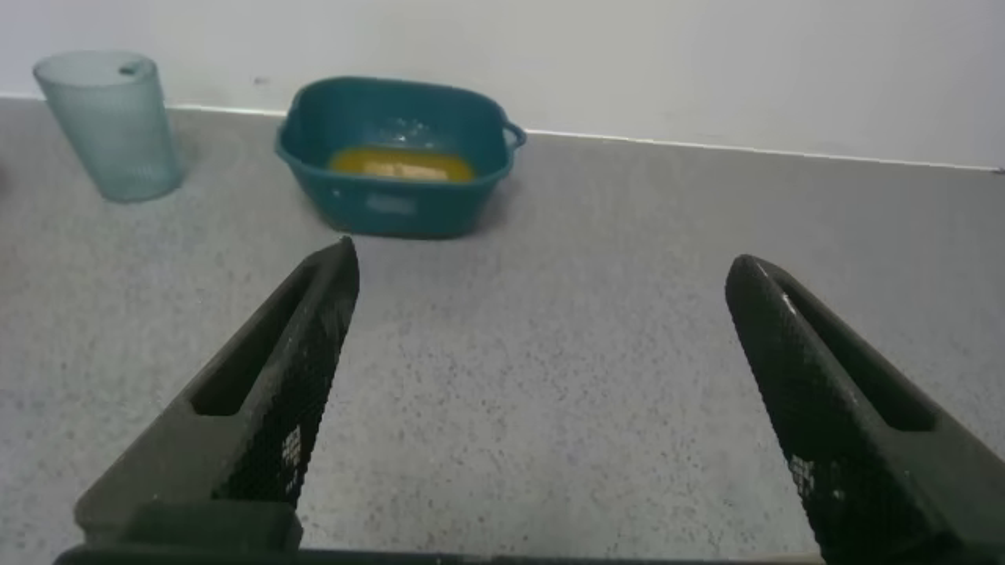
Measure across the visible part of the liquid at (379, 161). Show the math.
Physical size ≈ 15.3 cm
Endpoints: (330, 158), (471, 169)
Size in pixels = √((471 − 330)² + (169 − 158)²) = 141 px
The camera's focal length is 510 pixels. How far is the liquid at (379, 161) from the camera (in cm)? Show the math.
Distance = focal length × physical size ÷ size in pixels = 510 × 15.3 ÷ 141 = 55.3 cm
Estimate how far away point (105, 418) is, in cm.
30.8
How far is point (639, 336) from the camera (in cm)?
42.6
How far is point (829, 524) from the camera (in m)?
0.083
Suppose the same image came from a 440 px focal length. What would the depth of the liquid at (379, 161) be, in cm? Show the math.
Distance = focal length × physical size ÷ size in pixels = 440 × 15.3 ÷ 141 = 47.7 cm
